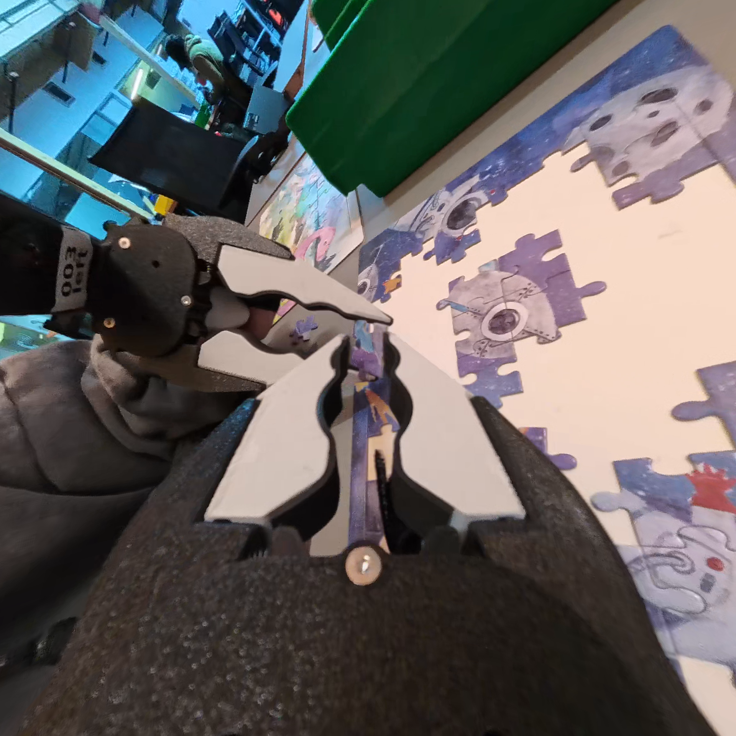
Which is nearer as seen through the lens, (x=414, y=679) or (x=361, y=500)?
(x=414, y=679)

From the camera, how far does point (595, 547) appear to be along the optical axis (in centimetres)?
5.8

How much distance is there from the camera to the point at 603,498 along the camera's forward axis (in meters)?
0.113

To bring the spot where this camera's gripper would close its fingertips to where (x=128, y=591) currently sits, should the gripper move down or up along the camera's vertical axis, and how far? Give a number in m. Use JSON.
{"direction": "down", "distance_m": 0.053}

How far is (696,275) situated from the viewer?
0.381 feet

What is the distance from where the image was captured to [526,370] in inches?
5.83

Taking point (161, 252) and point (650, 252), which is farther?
point (161, 252)

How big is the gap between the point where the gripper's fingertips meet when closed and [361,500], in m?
0.105

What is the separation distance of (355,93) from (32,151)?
671.0 cm

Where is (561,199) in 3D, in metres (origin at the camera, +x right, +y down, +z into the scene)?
(0.104, -0.091, 0.166)

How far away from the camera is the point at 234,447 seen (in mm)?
78

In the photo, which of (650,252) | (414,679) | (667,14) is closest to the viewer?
(414,679)

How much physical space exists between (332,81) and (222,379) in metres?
0.207

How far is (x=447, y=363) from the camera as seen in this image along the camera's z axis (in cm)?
18.1

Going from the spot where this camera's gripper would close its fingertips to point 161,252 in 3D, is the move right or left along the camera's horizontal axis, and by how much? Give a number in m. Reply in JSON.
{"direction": "left", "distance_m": 0.111}

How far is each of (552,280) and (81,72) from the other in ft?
26.541

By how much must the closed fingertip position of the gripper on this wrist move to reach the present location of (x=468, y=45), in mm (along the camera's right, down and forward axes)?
(64, -188, 42)

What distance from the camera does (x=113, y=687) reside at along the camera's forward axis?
0.039 m

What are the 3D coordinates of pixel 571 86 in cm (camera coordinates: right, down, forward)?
(12.2, -16.8, 18.4)

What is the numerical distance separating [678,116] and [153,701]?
24.7 centimetres

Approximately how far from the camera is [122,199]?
4884mm

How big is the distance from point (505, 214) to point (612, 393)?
124 mm

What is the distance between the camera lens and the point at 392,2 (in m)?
0.174

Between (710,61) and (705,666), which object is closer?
(705,666)

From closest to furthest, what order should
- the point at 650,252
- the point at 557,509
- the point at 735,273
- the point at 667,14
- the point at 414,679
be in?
the point at 414,679, the point at 557,509, the point at 735,273, the point at 650,252, the point at 667,14

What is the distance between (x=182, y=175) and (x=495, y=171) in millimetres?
1204

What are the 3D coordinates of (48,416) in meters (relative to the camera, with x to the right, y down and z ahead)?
(-0.313, 0.048, 0.302)
